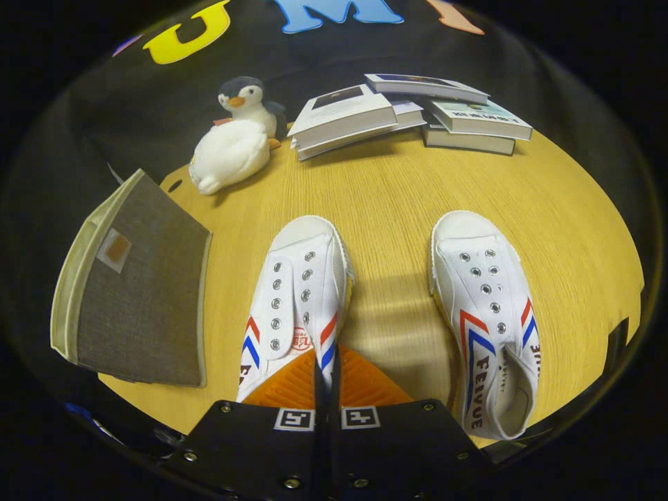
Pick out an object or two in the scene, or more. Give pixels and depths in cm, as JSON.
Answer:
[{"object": "toy penguin", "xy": [254, 110], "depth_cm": 38.6}, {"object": "wooden table", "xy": [390, 188], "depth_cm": 29.4}, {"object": "storage box", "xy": [143, 292], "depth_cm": 17.8}]

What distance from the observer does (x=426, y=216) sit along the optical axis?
0.835ft

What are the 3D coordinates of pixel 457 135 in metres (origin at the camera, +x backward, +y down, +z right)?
(-0.286, -0.216, 0.201)

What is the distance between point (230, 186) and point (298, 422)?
46.7cm

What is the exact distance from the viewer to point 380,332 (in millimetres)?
199

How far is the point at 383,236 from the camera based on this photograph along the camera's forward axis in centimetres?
25.6

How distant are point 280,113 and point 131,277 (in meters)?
0.454

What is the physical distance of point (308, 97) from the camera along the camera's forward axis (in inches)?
21.17

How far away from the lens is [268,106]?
392 millimetres

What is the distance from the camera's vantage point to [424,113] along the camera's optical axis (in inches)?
13.10

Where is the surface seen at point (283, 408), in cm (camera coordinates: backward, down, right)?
(-6.7, 7.0, -1.9)

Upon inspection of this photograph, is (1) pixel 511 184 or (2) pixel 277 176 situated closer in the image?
(1) pixel 511 184

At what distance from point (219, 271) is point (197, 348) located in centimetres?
13.0

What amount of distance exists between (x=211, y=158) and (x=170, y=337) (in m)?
0.339

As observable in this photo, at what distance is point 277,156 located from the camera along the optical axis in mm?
425

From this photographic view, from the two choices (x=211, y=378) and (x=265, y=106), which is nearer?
(x=211, y=378)

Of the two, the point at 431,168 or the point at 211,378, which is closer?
the point at 211,378

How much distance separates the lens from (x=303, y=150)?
0.350 meters
